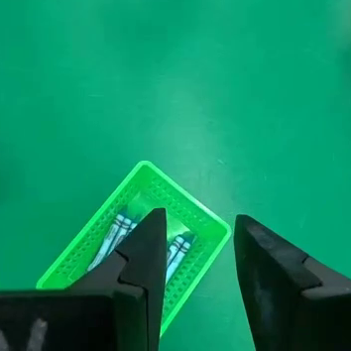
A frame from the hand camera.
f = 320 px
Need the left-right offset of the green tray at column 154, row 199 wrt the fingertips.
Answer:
For the green tray at column 154, row 199: 2.8 centimetres left.
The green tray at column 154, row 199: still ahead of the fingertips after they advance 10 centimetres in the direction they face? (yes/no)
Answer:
yes
